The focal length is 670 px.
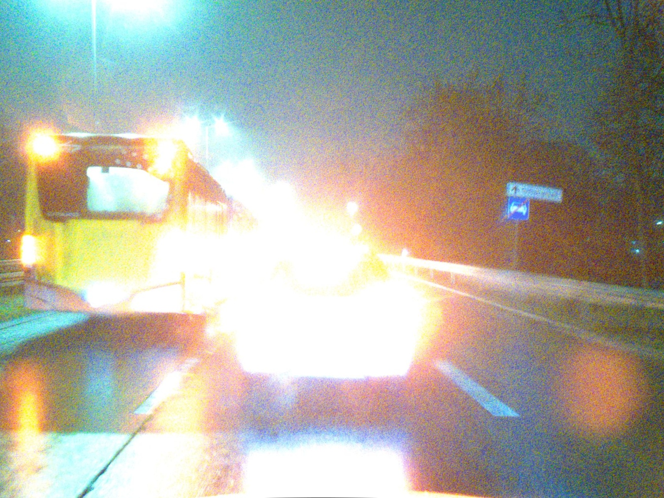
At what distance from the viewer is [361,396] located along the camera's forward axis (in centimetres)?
640

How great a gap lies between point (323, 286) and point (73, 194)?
5.76m

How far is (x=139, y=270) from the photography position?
10350mm

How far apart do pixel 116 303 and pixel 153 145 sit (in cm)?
242

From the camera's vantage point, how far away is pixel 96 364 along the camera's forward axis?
8382 millimetres

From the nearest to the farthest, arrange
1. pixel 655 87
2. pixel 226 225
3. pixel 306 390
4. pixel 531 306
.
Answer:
pixel 306 390, pixel 531 306, pixel 226 225, pixel 655 87

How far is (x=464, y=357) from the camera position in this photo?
30.7 ft

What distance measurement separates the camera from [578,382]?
25.6 feet

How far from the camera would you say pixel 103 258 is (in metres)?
10.3

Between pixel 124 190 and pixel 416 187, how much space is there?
115 feet

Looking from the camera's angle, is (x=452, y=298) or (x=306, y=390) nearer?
(x=306, y=390)

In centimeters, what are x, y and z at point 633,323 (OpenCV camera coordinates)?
(604, 141, 1354)

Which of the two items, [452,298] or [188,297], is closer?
[188,297]

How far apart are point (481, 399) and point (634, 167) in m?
20.8

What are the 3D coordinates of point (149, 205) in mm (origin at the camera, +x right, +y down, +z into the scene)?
(-2852, -645, 10390)

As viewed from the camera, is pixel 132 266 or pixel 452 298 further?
pixel 452 298

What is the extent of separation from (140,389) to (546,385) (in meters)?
6.05

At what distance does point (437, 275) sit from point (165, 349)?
2353cm

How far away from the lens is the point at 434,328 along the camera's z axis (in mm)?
12688

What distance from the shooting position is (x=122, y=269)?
10.3m

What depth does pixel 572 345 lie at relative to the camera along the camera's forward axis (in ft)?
34.8

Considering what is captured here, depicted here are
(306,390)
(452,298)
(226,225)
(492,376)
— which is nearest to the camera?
(306,390)

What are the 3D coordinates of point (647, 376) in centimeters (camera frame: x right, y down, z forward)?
(383, 147, 823)
